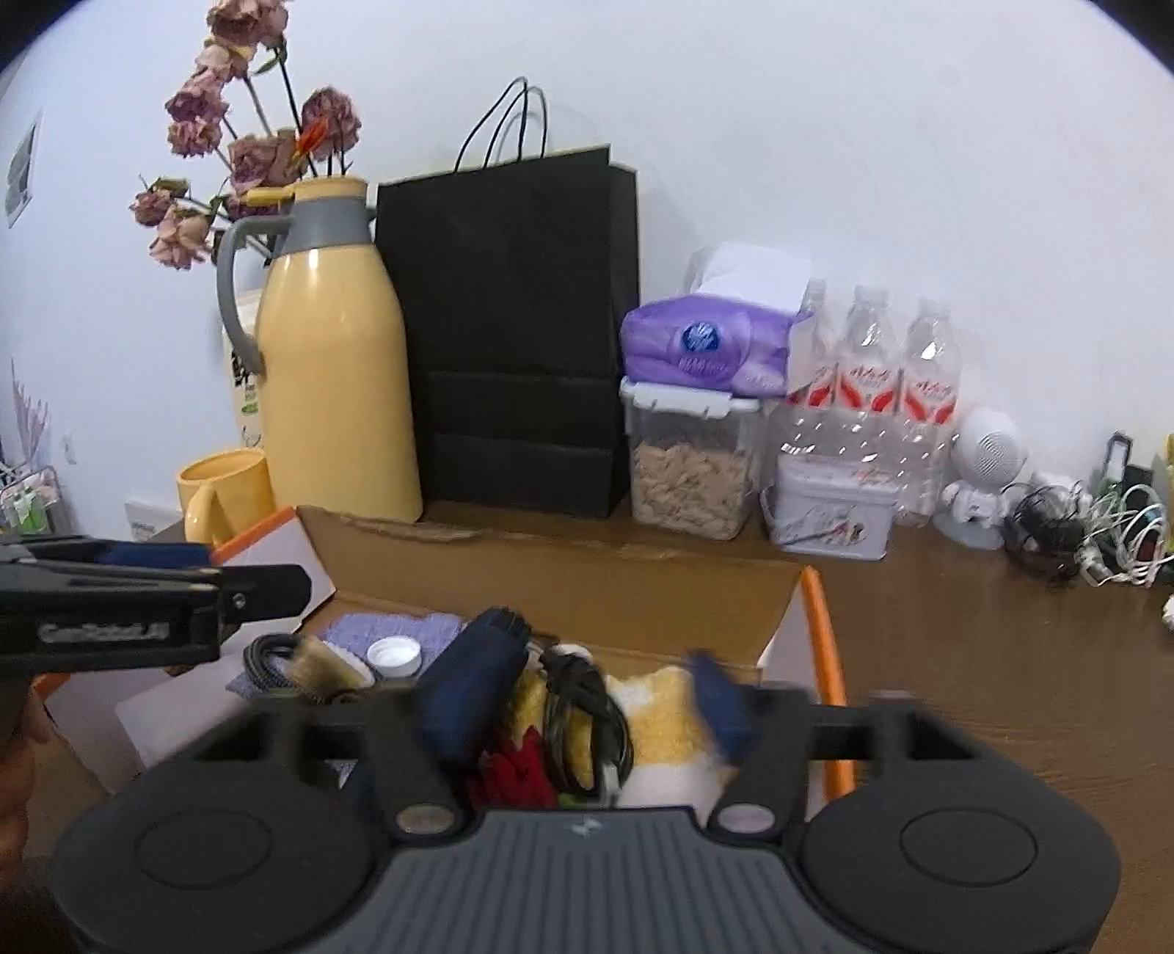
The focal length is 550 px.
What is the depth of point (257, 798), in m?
0.053
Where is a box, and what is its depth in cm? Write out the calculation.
Location: (695, 442)
Opposite edges: (630, 452), (759, 471)
Apparent size = sqrt((759 - 630)^2 + (471 - 452)^2) = 130 px
Actual size: about 10.8 cm
Distance from the camera = focal length * actual size / apparent size = 550 * 10.8 / 130 = 45.7 cm
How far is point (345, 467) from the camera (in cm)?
40.6
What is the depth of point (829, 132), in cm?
38.7
